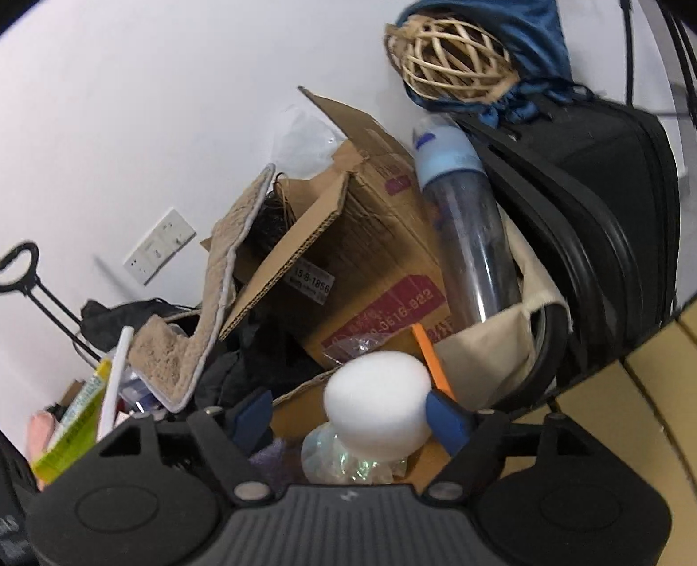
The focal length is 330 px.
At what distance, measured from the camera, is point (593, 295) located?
14.8 centimetres

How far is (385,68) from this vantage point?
54.7 centimetres

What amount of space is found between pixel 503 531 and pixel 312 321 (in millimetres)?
348

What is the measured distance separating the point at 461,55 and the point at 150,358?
615 millimetres

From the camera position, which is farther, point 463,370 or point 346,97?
point 346,97

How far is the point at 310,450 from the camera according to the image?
19.3cm

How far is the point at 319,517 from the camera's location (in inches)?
1.80

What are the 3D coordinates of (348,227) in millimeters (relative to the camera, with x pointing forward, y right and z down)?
(324, 0, -55)

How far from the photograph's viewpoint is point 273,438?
0.234 metres

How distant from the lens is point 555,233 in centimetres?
17.0

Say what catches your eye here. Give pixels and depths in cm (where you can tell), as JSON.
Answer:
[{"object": "white foam ball", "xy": [376, 396], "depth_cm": 14.1}, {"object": "shiny iridescent toy", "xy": [345, 458], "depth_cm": 17.2}, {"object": "water bottle", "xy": [464, 210]}]

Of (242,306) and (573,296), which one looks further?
(242,306)

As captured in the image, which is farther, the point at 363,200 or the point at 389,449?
the point at 363,200

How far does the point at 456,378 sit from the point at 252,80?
2.092 feet

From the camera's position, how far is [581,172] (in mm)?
280

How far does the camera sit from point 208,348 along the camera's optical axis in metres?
0.310

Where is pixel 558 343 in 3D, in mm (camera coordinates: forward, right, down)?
(195, 148, 39)

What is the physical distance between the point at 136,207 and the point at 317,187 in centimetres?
47.8
